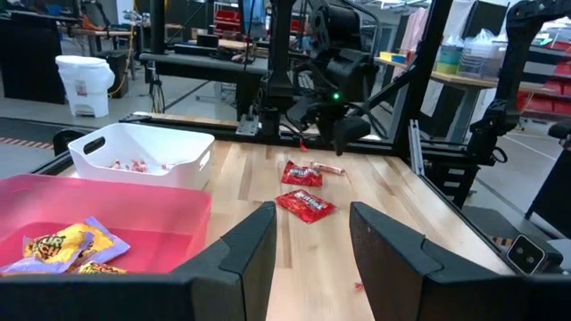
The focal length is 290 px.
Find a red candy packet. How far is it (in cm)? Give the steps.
Pixel: (304, 204)
Opposite edges: (281, 195), (325, 215)
Apparent size = √((325 − 281)² + (215 − 195)²) = 48 px
Real size ≈ 8.6 cm
Depth = focal length × real size / apparent size = 290 × 8.6 / 48 = 52.0 cm
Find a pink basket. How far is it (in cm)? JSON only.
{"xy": [157, 217], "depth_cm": 38.9}
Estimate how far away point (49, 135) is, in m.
2.714
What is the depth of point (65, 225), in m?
0.384
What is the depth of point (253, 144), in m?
0.740
